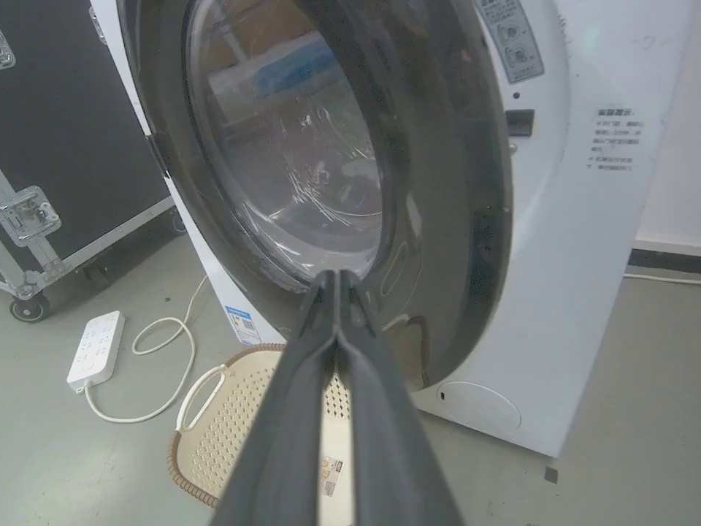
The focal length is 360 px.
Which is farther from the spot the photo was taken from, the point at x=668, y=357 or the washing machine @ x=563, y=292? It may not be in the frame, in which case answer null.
the point at x=668, y=357
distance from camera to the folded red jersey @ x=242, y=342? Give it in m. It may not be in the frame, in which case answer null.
null
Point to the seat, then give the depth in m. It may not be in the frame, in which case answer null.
null
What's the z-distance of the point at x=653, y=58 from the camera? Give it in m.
0.231 m
